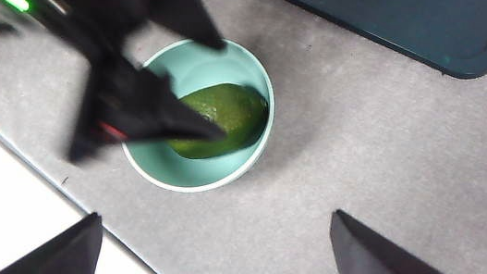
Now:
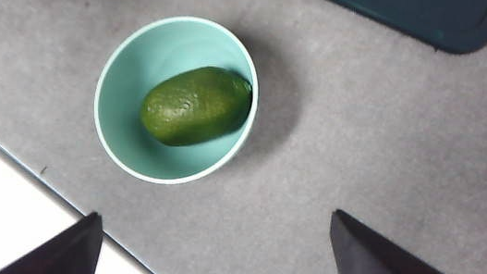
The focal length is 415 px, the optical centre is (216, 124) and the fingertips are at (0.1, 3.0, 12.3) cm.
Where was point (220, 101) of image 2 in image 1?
[237, 115]
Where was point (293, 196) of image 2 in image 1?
[305, 210]
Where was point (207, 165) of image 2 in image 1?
[222, 175]
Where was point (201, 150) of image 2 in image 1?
[217, 163]
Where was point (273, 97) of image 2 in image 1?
[287, 115]
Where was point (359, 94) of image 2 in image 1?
[369, 115]
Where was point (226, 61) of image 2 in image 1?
[244, 79]
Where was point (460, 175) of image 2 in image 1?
[467, 193]
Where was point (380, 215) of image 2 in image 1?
[389, 230]
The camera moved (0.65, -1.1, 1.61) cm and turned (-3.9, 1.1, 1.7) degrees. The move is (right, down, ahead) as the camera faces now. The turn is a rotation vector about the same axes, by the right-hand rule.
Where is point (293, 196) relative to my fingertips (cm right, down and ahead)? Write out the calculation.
Same point in image 1: (305, 210)
Lens distortion: small
Corrected for the turn = (305, 210) rotated by (3.9, -1.1, -1.7) degrees = (298, 178)
Shift in y = 178 - 196 = -18 px
Pixels from centre = 178 - 124 = 54 px
Depth = (focal length · move down - pixels from centre · move ahead) / shift = (415 · (-1.1) - 54 · 1.61) / (-18) = (-456.5 - 86.94) / (-18) = -543.44 / (-18) = 30.2 cm
Right of the camera = (x - centre x) · depth / focal length = (293 - 216) · 30.2 / 415 = 5.6 cm
Down from the camera = (y - centre y) · depth / focal length = (196 - 124) · 30.2 / 415 = 5.2 cm
Offset = (right, down, depth) - fingertips = (5.6, 5.2, 30.2) - (0.1, 3.0, 12.3) = (5.5, 2.2, 17.9) cm
Is that point where the fingertips would close? no
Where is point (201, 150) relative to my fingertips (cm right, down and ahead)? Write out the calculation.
Same point in image 1: (217, 163)
Lens distortion: small
Corrected for the turn = (217, 163) rotated by (3.9, -1.1, -1.7) degrees = (210, 135)
Shift in y = 135 - 150 = -15 px
Pixels from centre = 135 - 124 = 11 px
Depth = (focal length · move down - pixels from centre · move ahead) / shift = (415 · (-1.1) - 11 · 1.61) / (-15) = (-456.5 - 17.71) / (-15) = -474.21 / (-15) = 31.6 cm
Right of the camera = (x - centre x) · depth / focal length = (201 - 216) · 31.6 / 415 = -1.1 cm
Down from the camera = (y - centre y) · depth / focal length = (150 - 124) · 31.6 / 415 = 2.0 cm
Offset = (right, down, depth) - fingertips = (-1.1, 2.0, 31.6) - (0.1, 3.0, 12.3) = (-1.2, -1.0, 19.3) cm
Is that point where the fingertips would close? no
